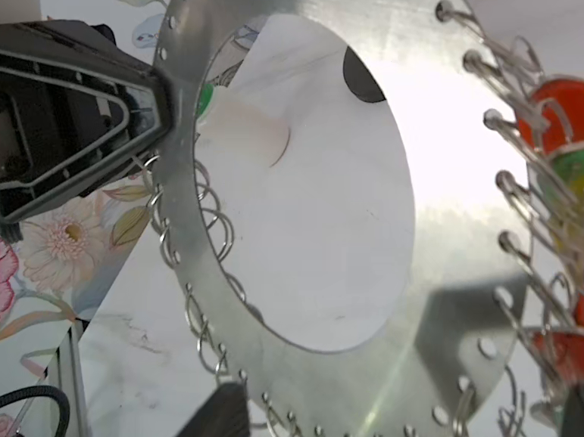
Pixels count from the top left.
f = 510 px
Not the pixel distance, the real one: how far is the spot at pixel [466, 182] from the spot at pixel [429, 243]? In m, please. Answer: It comes to 0.017 m.
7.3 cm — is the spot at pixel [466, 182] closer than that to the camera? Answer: no
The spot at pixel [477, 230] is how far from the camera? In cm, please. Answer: I'd say 10.1 cm.
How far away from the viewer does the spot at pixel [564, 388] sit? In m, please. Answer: 0.104 m or so.
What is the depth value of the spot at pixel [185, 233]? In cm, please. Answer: 18.7 cm.
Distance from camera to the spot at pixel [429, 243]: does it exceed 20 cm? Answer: no
